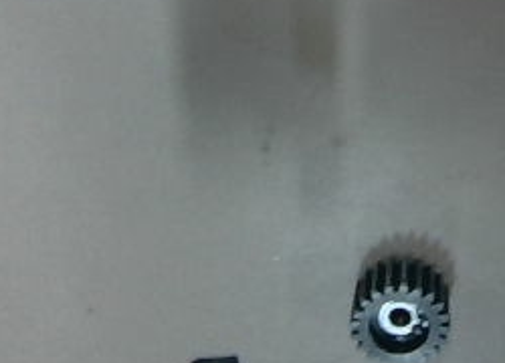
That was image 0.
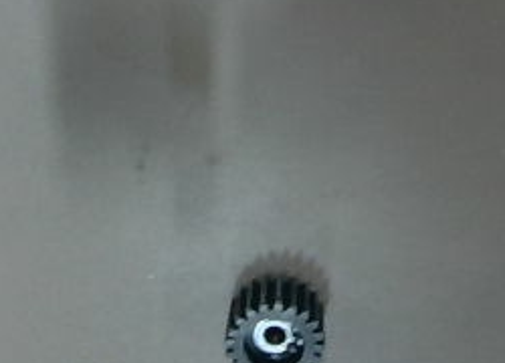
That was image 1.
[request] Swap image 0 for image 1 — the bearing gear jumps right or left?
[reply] left
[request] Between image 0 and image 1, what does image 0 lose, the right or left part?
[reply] right
